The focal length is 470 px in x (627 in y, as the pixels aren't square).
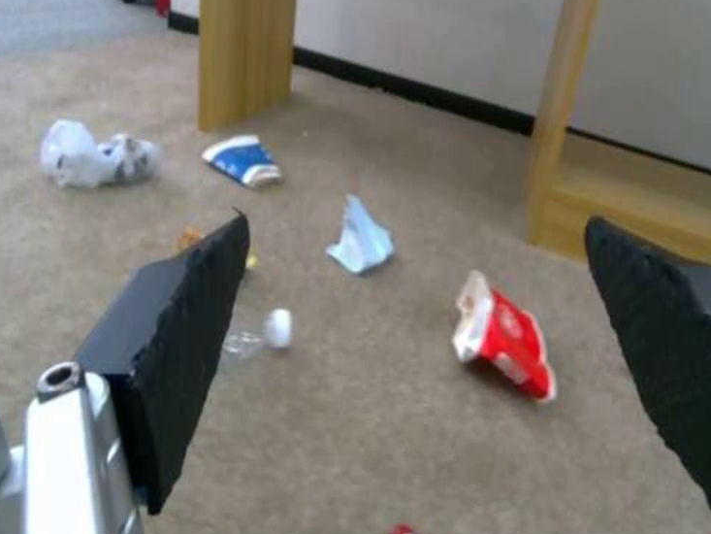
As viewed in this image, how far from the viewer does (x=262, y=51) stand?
1.110 m

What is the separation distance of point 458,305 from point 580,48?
402 millimetres

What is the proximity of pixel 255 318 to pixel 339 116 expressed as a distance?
28.75 inches

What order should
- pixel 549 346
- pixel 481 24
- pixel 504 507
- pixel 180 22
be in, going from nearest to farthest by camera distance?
pixel 504 507, pixel 549 346, pixel 481 24, pixel 180 22

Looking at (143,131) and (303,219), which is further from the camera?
(143,131)

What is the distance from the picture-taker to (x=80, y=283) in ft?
1.862

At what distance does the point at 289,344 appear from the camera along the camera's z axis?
1.785 ft

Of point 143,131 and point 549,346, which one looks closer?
point 549,346

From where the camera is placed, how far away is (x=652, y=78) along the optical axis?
1.227 meters

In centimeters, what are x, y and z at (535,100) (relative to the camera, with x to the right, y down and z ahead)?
(53.7, -37.1, 134.8)

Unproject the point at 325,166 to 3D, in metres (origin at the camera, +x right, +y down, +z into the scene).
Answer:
(-0.059, -0.152, 0.941)

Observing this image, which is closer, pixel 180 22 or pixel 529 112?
pixel 529 112

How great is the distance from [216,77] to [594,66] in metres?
1.013

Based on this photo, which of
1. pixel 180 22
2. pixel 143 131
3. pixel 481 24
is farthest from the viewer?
pixel 180 22

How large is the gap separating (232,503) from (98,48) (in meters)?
1.277

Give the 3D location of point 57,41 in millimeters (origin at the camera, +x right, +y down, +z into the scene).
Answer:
(-824, -470, 1310)

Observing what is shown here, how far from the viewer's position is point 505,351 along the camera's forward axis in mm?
505

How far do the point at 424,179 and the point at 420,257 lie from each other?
28.2cm

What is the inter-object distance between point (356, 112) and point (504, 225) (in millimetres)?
545

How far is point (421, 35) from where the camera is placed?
4.592ft

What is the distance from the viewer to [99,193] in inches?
28.65

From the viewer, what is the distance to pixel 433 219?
844 mm

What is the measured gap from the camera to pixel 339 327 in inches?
22.74
